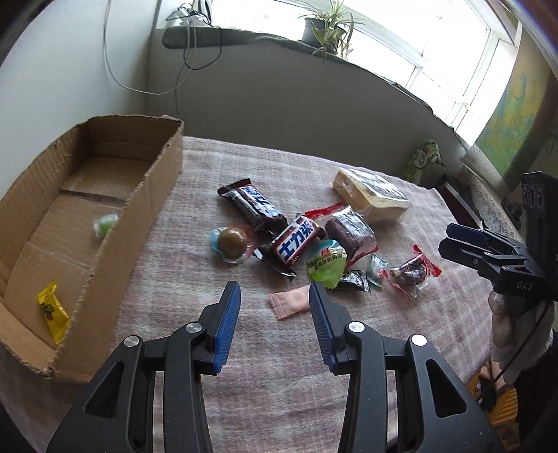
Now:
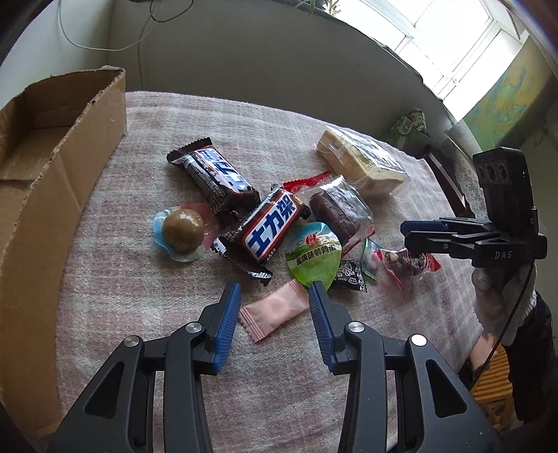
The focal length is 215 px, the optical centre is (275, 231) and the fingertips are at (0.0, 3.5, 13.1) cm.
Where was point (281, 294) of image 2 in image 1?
[301, 290]
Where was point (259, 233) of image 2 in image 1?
[287, 245]
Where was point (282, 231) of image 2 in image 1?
[303, 244]
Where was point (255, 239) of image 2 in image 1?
[284, 249]
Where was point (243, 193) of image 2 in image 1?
[275, 218]
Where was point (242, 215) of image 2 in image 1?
[275, 233]
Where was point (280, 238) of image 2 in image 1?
[302, 249]
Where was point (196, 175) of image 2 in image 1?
[241, 204]
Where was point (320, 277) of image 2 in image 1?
[330, 277]
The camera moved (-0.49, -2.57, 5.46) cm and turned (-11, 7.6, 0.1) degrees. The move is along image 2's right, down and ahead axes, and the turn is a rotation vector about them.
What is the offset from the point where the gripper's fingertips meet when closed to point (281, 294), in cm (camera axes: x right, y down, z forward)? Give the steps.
In image 1: (301, 290)
Lens distortion: small
Without the rotation = (301, 290) rotated by (11, -7.6, -0.1) degrees = (272, 247)
Parallax in y = 247 - 294 = -47 px
Pixels from centre = 247 - 231 = 16 px
Depth = (focal length * move down - pixels from centre * move ahead) / parallax = (215 * (-2.57) - 16 * 5.46) / (-47) = (-552.55 - 87.36) / (-47) = -639.91 / (-47) = 13.6 cm
Right of the camera = (x - centre x) * depth / focal length = (281 - 275) * 13.6 / 215 = 0.4 cm
Down from the camera = (y - centre y) * depth / focal length = (294 - 231) * 13.6 / 215 = 4.0 cm
From the fingertips = (right, down, depth) - fingertips = (0.4, 4.0, 13.6) - (0.0, 3.5, 13.1) = (0.4, 0.5, 0.5) cm
Between the fingers? yes
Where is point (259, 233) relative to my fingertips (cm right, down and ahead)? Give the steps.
In image 1: (287, 245)
Lens distortion: small
Without the rotation = (287, 245) rotated by (11, -7.6, -0.1) degrees = (258, 203)
Parallax in y = 203 - 233 = -30 px
Pixels from centre = 203 - 231 = -28 px
Depth = (focal length * move down - pixels from centre * move ahead) / parallax = (215 * (-2.57) - (-28) * 5.46) / (-30) = (-552.55 - (-152.88)) / (-30) = -399.67 / (-30) = 13.3 cm
Right of the camera = (x - centre x) * depth / focal length = (259 - 275) * 13.3 / 215 = -1.0 cm
Down from the camera = (y - centre y) * depth / focal length = (233 - 231) * 13.3 / 215 = 0.1 cm
From the fingertips = (right, down, depth) - fingertips = (-1.0, 0.1, 13.3) - (0.0, 3.5, 13.1) = (-1.0, -3.4, 0.2) cm
Between the fingers? no
